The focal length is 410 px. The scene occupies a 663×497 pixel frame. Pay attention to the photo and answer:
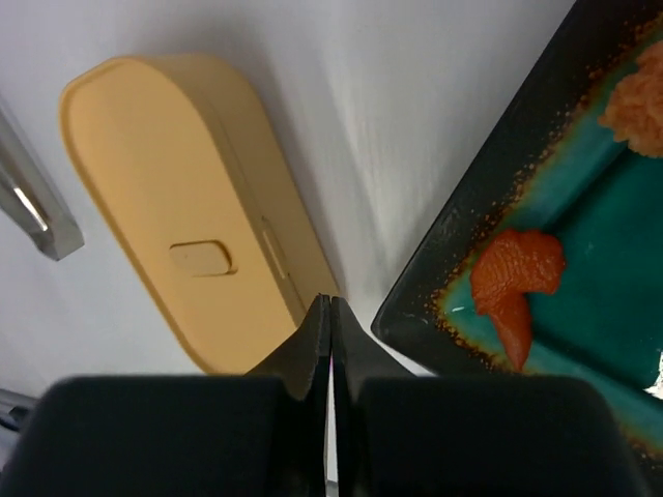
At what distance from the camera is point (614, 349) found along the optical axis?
0.620 ft

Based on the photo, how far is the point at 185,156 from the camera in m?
0.168

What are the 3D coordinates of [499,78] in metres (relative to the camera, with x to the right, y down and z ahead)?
(0.065, -0.069, 0.159)

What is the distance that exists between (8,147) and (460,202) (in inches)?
11.79

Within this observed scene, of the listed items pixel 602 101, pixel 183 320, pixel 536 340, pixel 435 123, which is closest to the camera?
pixel 602 101

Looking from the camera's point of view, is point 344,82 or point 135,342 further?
point 135,342

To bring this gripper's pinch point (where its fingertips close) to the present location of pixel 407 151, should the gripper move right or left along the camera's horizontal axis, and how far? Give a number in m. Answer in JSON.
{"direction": "right", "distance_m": 0.035}

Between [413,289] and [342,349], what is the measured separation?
0.364 feet

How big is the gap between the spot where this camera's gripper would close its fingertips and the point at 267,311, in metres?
0.060

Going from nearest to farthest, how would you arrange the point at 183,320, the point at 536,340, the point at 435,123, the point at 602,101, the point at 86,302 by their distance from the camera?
1. the point at 602,101
2. the point at 435,123
3. the point at 536,340
4. the point at 183,320
5. the point at 86,302

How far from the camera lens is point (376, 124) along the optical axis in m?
0.186

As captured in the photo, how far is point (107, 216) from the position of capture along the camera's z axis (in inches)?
8.49

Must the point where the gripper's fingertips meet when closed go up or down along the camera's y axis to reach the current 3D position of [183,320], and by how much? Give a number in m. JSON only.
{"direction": "down", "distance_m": 0.021}

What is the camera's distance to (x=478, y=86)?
16.3 centimetres

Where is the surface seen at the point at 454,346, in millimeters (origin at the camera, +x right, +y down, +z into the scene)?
(62, 49, 211)

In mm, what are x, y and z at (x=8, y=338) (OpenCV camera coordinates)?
(-373, 97, 458)

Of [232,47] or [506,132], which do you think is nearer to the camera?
[506,132]

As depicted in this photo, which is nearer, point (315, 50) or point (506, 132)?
point (506, 132)

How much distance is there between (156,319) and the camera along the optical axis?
1.079ft

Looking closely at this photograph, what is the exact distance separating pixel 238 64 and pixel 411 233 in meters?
0.118

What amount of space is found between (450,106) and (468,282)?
0.265ft

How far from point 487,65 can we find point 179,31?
0.145 metres

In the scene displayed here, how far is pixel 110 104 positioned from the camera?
0.172 metres

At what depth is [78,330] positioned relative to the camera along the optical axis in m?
0.388

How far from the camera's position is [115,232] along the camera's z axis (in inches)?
8.64

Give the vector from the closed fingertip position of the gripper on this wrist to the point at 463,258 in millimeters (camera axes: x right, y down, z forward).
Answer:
(60, -17, 36)

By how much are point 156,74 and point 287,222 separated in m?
0.081
